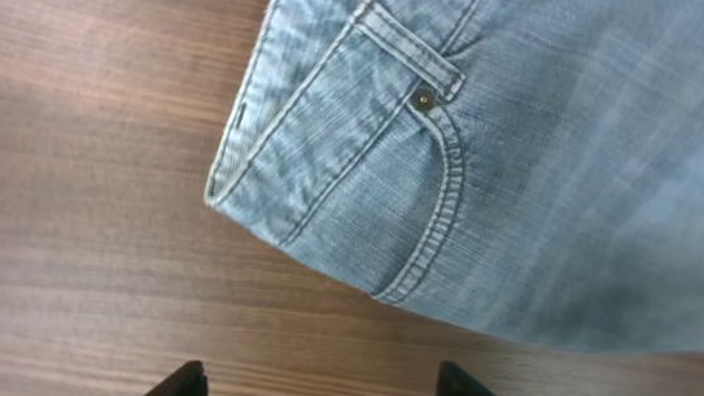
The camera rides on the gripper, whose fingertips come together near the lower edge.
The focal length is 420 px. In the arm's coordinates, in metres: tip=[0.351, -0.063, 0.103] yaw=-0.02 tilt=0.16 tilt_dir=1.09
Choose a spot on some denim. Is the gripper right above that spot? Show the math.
Denim: at (515, 200)
Spot straight below the gripper: (305, 230)
Gap right in the image ≈ 0.104 m
Gap up in the image ≈ 0.014 m
Image right, in the arm's axes = (cos(yaw), sin(yaw)) = (cos(-0.02), sin(-0.02)) = (1.000, -0.020)
Image up, in the arm's axes = (-sin(yaw), cos(yaw)) = (0.020, 1.000)
Move = gap right · image right + gap up · image up = 0.104 · (1.000, -0.020) + 0.014 · (0.020, 1.000) = (0.104, 0.012) m
Target = tip + move = (0.351, -0.063) + (0.104, 0.012) = (0.455, -0.051) m
Length of the move = √(0.104² + 0.012²) = 0.105 m
Lined up (within 0.02 m)? 0.105 ≥ 0.02, so no
